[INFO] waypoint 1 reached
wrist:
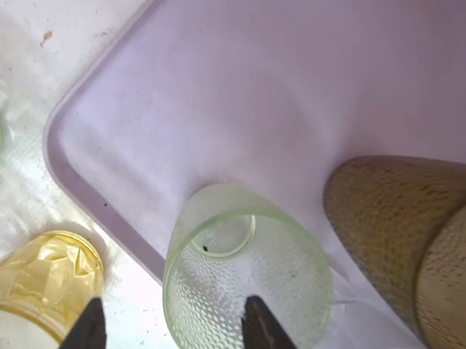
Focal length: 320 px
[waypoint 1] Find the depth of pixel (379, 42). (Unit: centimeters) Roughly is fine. The camera is 21 cm from pixel (379, 42).
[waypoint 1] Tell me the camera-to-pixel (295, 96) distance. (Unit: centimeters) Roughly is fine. 21 cm or so.
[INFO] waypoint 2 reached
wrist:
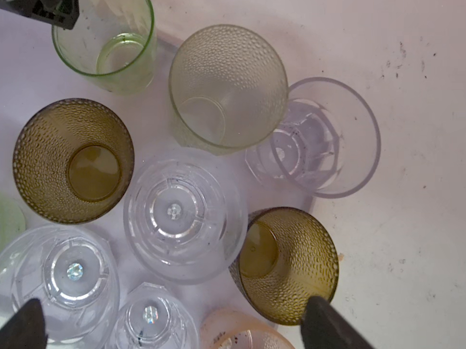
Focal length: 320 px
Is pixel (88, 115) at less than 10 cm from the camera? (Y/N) N
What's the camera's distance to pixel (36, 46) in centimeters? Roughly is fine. Maybe 28 cm.
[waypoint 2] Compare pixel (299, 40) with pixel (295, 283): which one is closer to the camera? Pixel (295, 283) is nearer.
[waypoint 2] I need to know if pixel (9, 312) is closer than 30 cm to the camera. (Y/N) Y
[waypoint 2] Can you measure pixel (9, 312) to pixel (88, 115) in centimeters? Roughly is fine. About 13 cm apart.
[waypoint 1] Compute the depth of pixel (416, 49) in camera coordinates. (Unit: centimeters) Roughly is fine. 22 cm.
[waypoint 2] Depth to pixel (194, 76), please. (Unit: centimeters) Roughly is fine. 21 cm from the camera.
